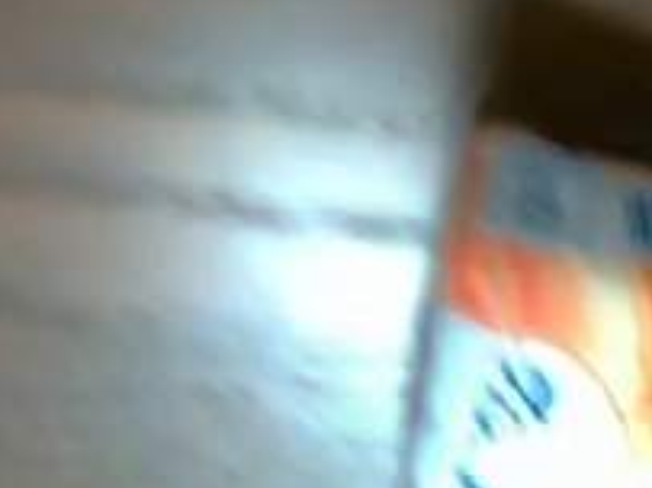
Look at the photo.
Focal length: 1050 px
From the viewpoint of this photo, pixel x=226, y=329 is fifteen centimetres away.
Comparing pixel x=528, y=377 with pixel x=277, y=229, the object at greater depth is pixel x=277, y=229.
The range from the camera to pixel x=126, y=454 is sixteen centimetres.
